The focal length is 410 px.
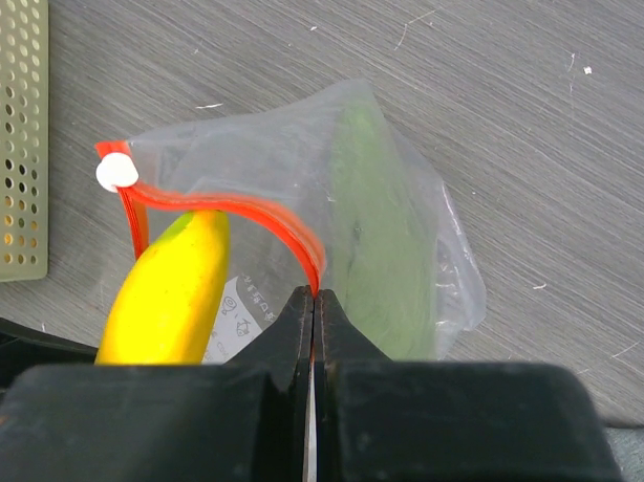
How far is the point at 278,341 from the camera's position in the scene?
95 mm

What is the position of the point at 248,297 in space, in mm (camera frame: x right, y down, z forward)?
(-65, 49, 360)

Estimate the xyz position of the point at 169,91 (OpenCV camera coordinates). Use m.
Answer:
(-0.143, -0.140, 0.384)

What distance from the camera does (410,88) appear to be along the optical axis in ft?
1.267

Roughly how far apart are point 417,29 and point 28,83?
35.1 centimetres

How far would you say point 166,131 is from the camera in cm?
37.8

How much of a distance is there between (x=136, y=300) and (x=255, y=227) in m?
0.238

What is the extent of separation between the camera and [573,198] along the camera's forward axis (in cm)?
37.5

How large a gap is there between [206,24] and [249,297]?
26.2 cm

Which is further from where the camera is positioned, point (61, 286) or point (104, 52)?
point (104, 52)

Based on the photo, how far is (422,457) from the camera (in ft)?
0.100

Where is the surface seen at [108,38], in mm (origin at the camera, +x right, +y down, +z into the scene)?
(-203, -193, 390)

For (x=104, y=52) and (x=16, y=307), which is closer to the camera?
(x=16, y=307)

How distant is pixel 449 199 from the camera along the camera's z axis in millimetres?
374

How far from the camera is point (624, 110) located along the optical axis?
0.385 m

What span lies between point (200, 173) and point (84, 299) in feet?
0.502

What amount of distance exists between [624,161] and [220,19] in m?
0.401

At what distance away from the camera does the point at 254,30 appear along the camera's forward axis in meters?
0.392

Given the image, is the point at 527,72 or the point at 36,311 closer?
the point at 36,311

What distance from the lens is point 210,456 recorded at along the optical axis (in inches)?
1.20

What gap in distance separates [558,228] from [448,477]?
15.76 inches
